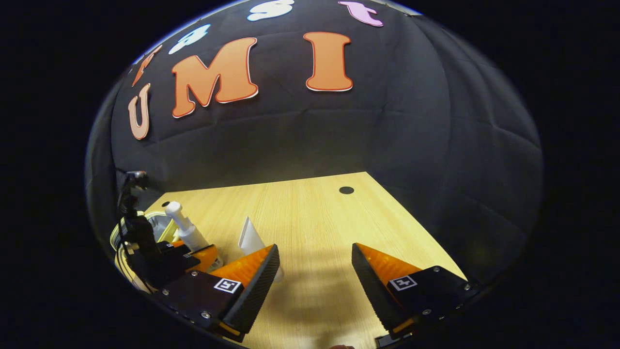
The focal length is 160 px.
[request] Find the depth of the pump bottle at (187, 228).
[reply] 19.8 centimeters
[request] Distance from camera to the spot at (288, 168) minus distance to the spot at (227, 137): what is it?
[reply] 12.0 centimeters
[request] depth check: the tube at (250, 238) vs the spot at (293, 221), which is farther
[reply] the spot at (293, 221)
[request] Along the viewing direction, how far away is the spot at (223, 126)?
[reply] 46.4 centimeters
